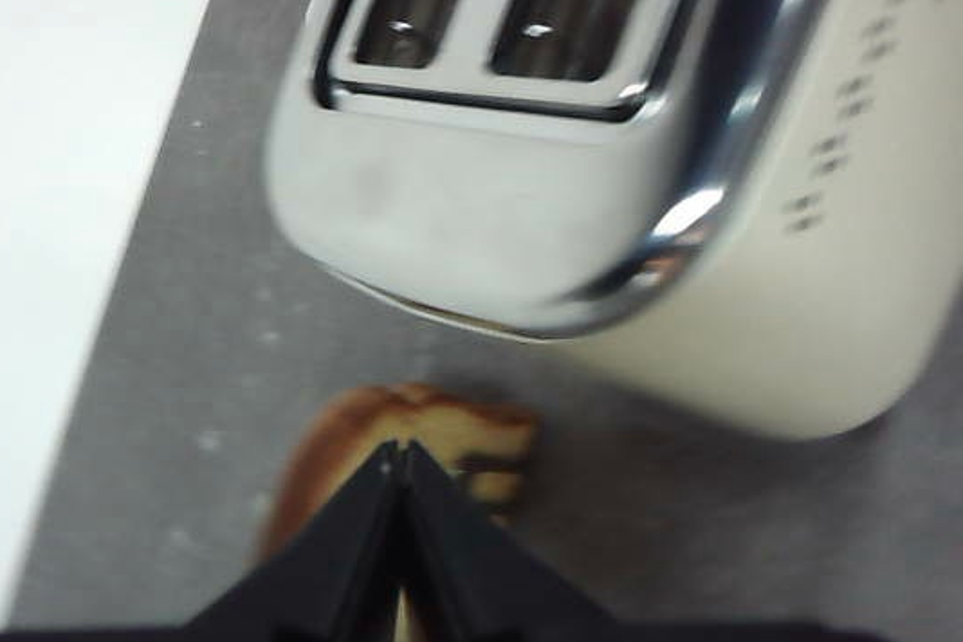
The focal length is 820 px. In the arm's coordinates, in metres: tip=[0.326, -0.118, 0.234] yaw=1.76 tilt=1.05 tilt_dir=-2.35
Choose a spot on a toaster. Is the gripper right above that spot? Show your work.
Toaster: at (624, 119)
Spot straight below the gripper: (857, 580)
Offset right in the image ≈ 0.032 m, after correcting for the viewing angle (in raw pixels, the point is left of the landing spot)
Offset up in the image ≈ 0.068 m
Image right, in the arm's axes = (cos(yaw), sin(yaw)) = (cos(1.76), sin(1.76)) = (-0.188, 0.982)
Image up, in the arm's axes = (-sin(yaw), cos(yaw)) = (-0.982, -0.188)
Move = offset right × image right + offset up × image up = 0.032 × (-0.188, 0.982) + 0.068 × (-0.982, -0.188) = (-0.073, 0.019) m
New position = tip + move = (0.326, -0.118) + (-0.073, 0.019) = (0.253, -0.099) m
Length of the move = √((-0.073)² + 0.019²) = 0.075 m
Lined up (within 0.02 m)? 0.075 ≥ 0.02, so no
